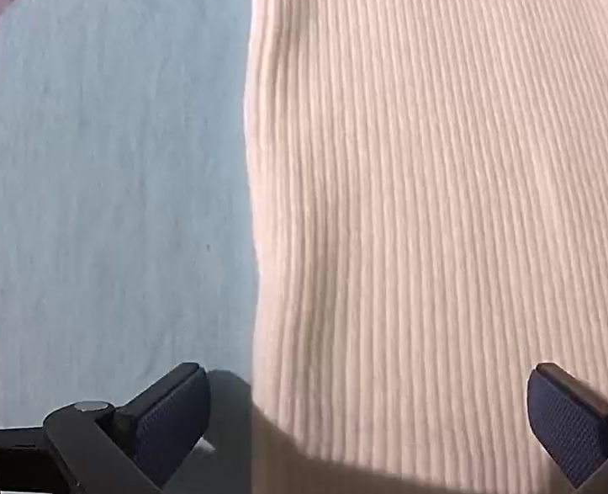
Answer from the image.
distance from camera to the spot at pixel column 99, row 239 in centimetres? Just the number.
16.0
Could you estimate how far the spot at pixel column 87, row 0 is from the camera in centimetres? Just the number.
18.9
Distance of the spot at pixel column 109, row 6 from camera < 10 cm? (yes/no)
no
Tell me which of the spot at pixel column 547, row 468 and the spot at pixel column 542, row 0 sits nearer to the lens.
spot at pixel column 547, row 468
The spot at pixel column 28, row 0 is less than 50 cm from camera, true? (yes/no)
yes
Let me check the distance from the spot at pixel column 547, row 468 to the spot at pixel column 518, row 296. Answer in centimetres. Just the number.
4.8
